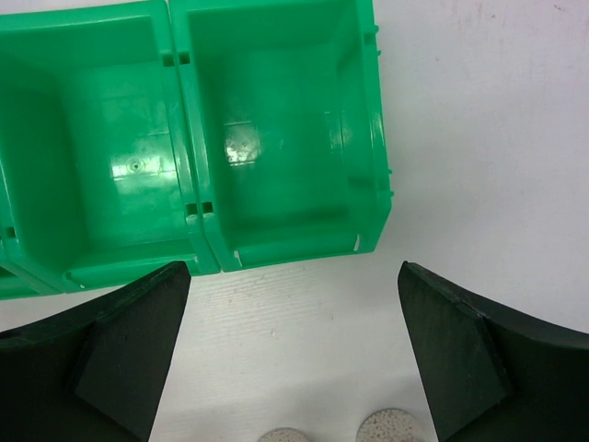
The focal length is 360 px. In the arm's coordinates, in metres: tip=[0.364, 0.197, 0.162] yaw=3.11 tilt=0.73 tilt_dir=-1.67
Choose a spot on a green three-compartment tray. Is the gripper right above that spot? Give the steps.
Green three-compartment tray: pixel (203, 133)
Where the gripper would land: (283, 220)
Gap right in the image ≈ -0.049 m
Gap up in the image ≈ 0.062 m
Image right, in the arm's axes = (cos(yaw), sin(yaw)) = (cos(3.11), sin(3.11)) = (-1.000, 0.032)
Image up, in the arm's axes = (-sin(yaw), cos(yaw)) = (-0.032, -1.000)
Move = gap right × image right + gap up × image up = -0.049 × (-1.000, 0.032) + 0.062 × (-0.032, -1.000) = (0.047, -0.064) m
Target = tip + move = (0.364, 0.197) + (0.047, -0.064) = (0.411, 0.133) m
Length of the move = √(0.047² + (-0.064)²) = 0.079 m
Lined up (within 0.02 m)? 0.079 ≥ 0.02, so no
